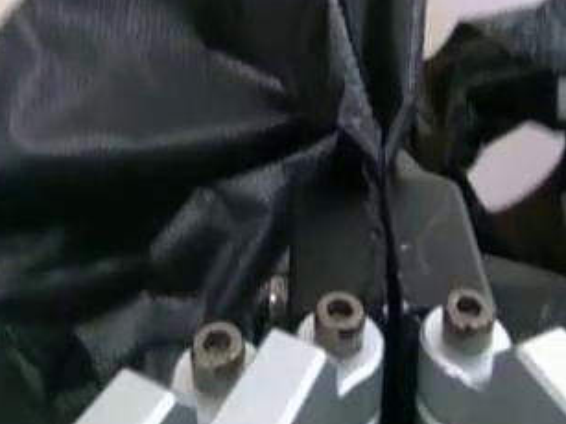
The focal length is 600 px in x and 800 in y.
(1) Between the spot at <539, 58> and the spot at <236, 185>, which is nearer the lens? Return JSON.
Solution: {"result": "spot at <236, 185>"}
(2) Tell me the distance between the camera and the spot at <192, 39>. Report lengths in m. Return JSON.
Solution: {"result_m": 0.13}
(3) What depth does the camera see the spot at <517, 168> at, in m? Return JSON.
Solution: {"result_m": 0.84}
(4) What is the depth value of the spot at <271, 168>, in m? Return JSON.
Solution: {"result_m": 0.12}
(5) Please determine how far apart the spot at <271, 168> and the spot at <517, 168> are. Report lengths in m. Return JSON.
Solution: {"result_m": 0.80}
